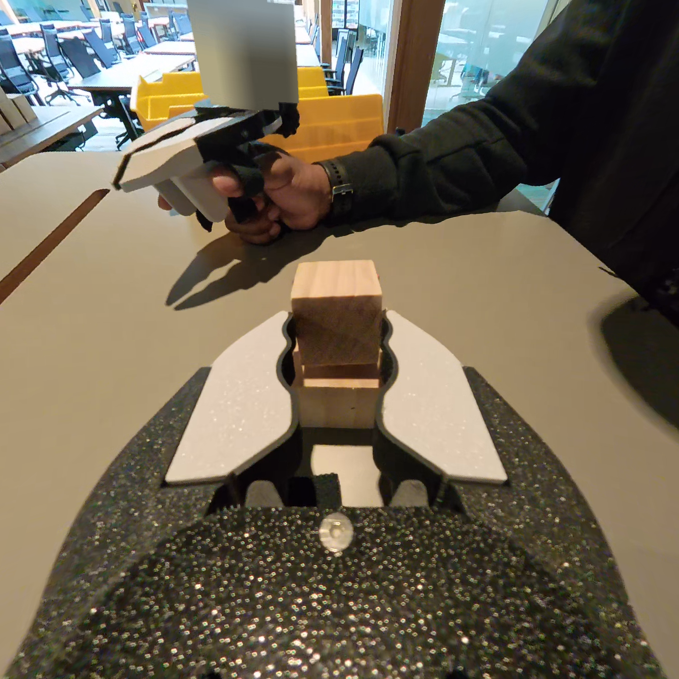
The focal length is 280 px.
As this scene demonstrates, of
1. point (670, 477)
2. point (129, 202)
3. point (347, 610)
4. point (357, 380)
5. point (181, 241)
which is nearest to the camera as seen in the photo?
point (347, 610)

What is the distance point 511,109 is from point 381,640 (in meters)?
0.469

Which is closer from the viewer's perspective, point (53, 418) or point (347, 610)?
point (347, 610)

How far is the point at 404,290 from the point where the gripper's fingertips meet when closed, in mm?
146

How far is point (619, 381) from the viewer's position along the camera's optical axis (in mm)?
210

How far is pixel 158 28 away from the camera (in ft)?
15.725

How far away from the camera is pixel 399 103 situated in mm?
1382

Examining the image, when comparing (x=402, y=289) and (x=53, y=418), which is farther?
(x=402, y=289)

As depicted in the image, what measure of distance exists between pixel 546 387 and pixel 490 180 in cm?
27.2

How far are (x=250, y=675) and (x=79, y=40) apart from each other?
215.19 inches

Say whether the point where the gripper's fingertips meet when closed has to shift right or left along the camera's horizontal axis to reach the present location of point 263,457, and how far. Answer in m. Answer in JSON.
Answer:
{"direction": "left", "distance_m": 0.017}

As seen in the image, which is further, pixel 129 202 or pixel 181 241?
pixel 129 202

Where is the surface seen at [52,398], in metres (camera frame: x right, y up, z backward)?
(-0.192, -0.039, -0.190)

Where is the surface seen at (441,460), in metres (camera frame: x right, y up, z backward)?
(0.024, -0.028, -0.066)

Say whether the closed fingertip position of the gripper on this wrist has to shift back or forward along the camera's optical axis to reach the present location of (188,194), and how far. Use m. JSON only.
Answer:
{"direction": "forward", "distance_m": 0.067}

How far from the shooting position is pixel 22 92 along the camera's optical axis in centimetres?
384.6

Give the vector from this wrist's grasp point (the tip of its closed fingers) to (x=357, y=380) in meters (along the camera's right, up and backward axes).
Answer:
(0.009, -0.031, -0.002)

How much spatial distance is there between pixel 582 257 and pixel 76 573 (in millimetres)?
429

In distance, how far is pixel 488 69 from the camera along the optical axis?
3062 millimetres

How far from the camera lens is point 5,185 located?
394 millimetres

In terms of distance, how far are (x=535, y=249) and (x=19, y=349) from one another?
0.486 meters

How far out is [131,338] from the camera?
8.85 inches

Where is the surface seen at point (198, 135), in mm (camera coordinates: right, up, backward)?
(-96, 139, -194)

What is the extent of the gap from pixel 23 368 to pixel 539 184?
568 millimetres

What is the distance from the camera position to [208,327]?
9.26 inches

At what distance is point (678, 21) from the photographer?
0.233 m

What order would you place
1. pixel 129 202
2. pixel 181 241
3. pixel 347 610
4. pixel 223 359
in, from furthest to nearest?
pixel 129 202, pixel 181 241, pixel 223 359, pixel 347 610
